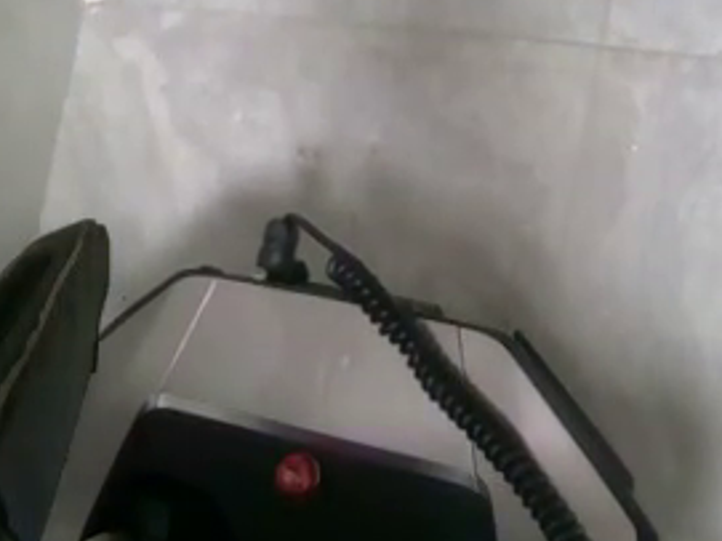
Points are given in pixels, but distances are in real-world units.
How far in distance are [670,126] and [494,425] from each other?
14.46 inches

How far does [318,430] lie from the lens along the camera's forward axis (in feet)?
1.840

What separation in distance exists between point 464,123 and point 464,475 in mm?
386

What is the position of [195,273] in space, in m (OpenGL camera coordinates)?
(-0.113, -0.002, -0.604)

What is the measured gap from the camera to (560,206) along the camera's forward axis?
30.45 inches

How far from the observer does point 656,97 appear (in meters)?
0.753

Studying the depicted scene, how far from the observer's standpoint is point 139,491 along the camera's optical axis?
59.8 cm

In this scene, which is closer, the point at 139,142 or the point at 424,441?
the point at 424,441

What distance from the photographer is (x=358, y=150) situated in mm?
845

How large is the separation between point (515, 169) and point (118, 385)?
1.303 ft

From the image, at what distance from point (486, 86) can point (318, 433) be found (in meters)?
0.396

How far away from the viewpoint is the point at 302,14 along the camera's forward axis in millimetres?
878

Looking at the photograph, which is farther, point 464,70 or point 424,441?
point 464,70

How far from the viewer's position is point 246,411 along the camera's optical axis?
57.5 centimetres

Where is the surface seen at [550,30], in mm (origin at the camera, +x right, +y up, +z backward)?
(173, 219, -791)

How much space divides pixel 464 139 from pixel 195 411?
37.3 centimetres

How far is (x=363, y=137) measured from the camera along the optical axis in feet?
2.769

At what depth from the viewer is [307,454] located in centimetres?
56.2

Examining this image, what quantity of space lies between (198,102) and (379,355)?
46.0 centimetres

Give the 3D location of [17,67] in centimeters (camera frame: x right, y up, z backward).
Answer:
(-35.1, 20.8, -89.6)

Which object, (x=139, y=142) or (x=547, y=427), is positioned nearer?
(x=547, y=427)
